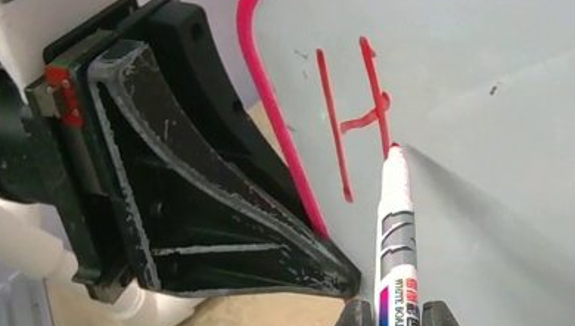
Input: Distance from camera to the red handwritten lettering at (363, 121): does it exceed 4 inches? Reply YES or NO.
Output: YES.
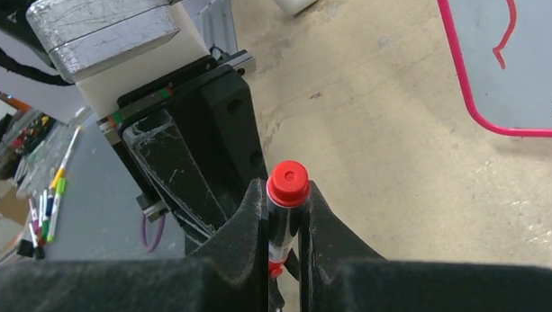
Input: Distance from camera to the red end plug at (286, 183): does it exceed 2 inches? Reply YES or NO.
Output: YES.
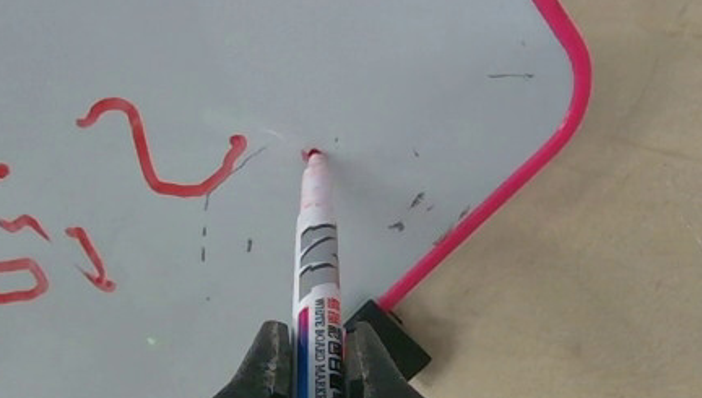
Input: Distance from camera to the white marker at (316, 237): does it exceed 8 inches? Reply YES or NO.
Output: NO.
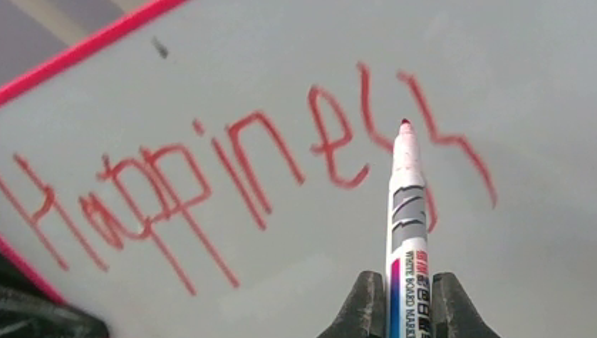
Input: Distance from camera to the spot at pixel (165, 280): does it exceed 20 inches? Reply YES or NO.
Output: NO.
